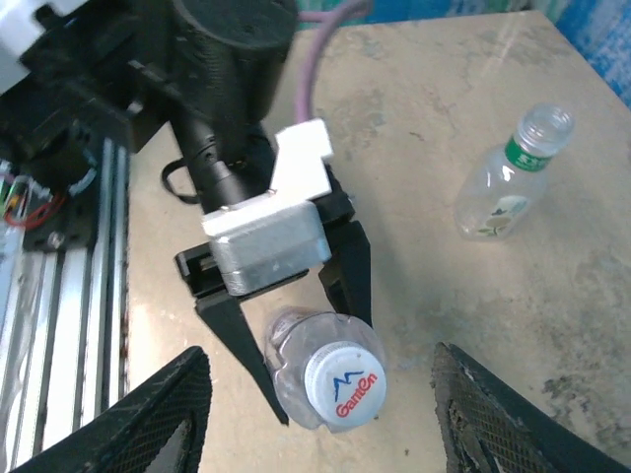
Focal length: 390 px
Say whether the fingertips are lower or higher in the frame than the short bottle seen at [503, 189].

Lower.

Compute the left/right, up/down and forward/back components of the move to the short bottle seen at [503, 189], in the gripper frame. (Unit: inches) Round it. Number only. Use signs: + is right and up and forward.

(+7, -2, +11)

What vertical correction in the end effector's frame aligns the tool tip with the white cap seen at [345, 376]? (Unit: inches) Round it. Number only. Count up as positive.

-2

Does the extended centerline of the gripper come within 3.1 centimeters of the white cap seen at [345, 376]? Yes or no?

No.

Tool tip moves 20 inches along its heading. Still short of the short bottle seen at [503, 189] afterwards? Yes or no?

No.

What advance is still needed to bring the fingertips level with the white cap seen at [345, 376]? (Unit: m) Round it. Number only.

0.04

